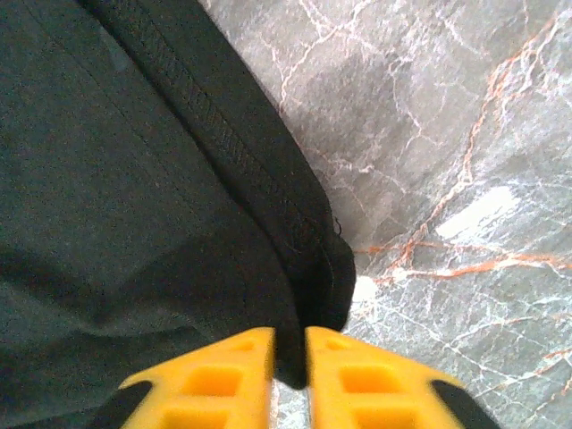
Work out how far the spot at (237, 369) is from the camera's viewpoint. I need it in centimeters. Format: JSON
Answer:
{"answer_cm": 7.0}
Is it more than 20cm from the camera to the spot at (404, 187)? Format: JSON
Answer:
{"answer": false}
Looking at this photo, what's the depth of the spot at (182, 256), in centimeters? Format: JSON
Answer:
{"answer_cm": 12.1}
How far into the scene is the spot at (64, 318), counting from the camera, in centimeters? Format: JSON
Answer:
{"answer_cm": 13.7}
